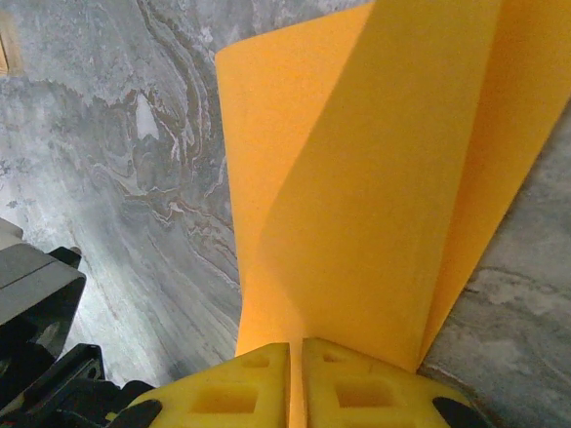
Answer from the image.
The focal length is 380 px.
- checking depth order, pixel (123, 208) or pixel (472, 348) nearer the camera? Return JSON.
- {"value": "pixel (472, 348)"}
- which is nearer, pixel (325, 221) or pixel (10, 318)
Return JSON.
- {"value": "pixel (325, 221)"}
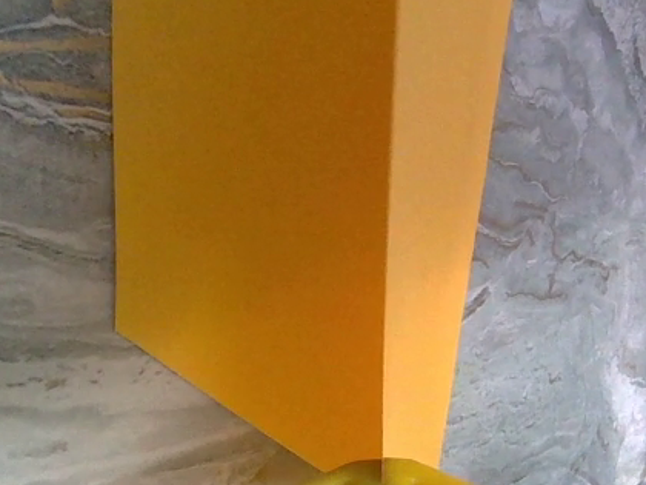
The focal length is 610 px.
- checking depth order, pixel (320, 373) or pixel (142, 361) nearer the camera? Return JSON.
- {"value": "pixel (320, 373)"}
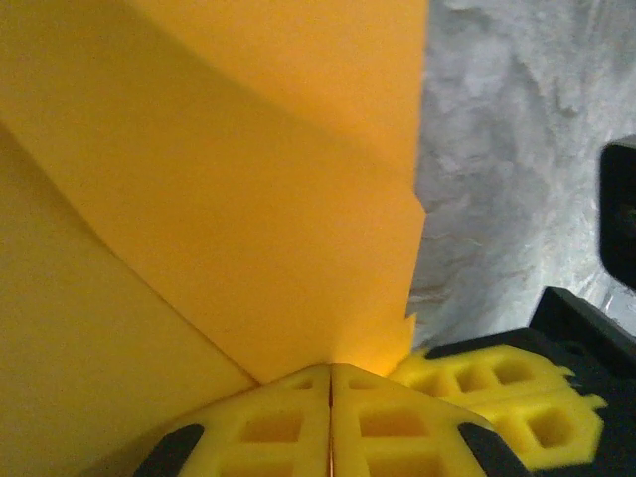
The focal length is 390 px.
- checking depth order, pixel (568, 161) or pixel (59, 120) nearer the camera? Return JSON.
- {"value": "pixel (59, 120)"}
